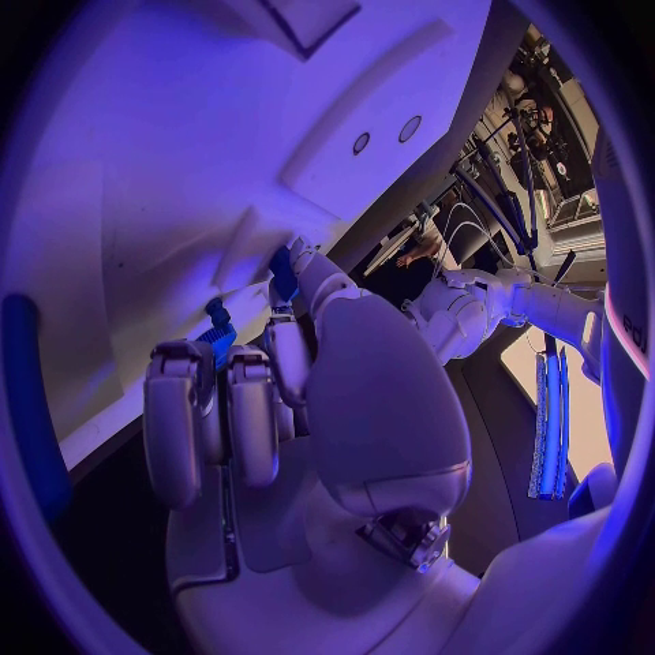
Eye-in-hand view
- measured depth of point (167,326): 9.4 centimeters
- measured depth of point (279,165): 7.1 centimeters
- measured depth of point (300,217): 11.8 centimeters
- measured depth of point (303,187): 8.6 centimeters
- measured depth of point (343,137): 7.1 centimeters
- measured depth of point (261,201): 8.2 centimeters
